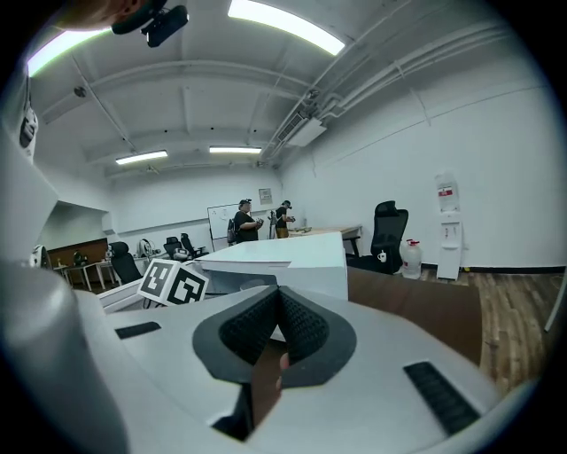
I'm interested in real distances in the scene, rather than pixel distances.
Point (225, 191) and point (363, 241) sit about 4.00 metres from each other.
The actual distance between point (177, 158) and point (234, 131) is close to 1.78 metres.
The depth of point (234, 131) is 2.89 metres.
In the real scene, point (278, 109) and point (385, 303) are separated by 3.49 metres, point to point.
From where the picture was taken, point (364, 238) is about 2.38 metres away.
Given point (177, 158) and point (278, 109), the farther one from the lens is point (177, 158).
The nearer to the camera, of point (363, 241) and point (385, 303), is point (385, 303).
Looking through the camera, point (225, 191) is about 4.01 metres away.
